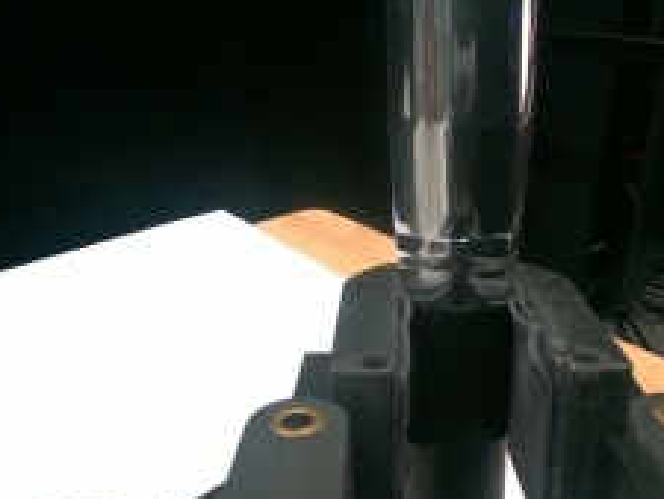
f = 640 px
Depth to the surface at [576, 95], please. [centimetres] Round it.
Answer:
Approximately 138 centimetres
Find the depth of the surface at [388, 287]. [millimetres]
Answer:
Approximately 98 millimetres
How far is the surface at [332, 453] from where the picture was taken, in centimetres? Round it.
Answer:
Approximately 6 centimetres
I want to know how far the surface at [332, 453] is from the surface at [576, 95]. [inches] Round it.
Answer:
Approximately 58 inches
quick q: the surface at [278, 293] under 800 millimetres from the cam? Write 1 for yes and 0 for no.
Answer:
1
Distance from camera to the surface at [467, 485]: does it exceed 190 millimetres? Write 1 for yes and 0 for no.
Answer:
0
